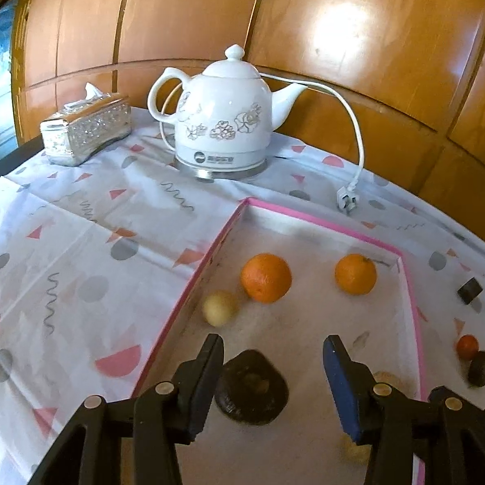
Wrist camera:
For the silver tissue box @ column 83, row 129 to get to the pink-rimmed tray @ column 208, row 254, it must be dragged across the image to the right.
The horizontal direction the dark brown fruit @ column 251, row 386 must move in the image to reach the silver tissue box @ column 83, row 129 is left.
Horizontally in the image, the silver tissue box @ column 83, row 129 is, relative to the pale yellow-green fruit @ column 218, row 307, to the left.
